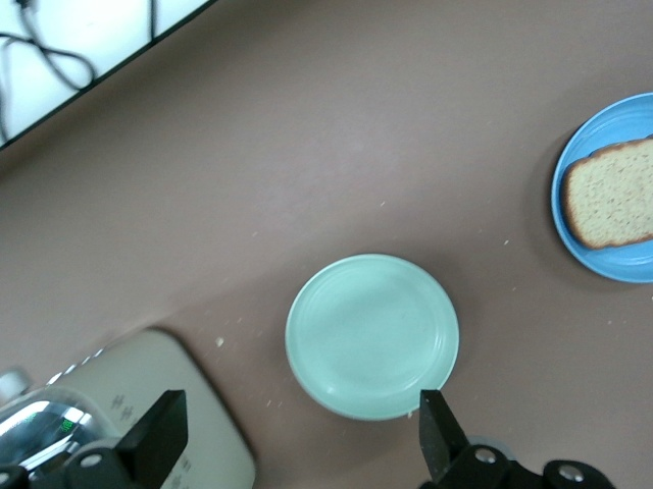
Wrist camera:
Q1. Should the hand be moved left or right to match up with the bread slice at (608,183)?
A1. right

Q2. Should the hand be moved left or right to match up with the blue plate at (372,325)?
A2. right

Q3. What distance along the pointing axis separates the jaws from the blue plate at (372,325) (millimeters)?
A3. 304

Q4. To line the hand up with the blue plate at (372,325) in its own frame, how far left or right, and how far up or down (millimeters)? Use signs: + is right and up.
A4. 61, -56

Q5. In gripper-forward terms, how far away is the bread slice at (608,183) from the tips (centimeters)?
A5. 26.0

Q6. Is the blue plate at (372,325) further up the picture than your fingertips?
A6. yes

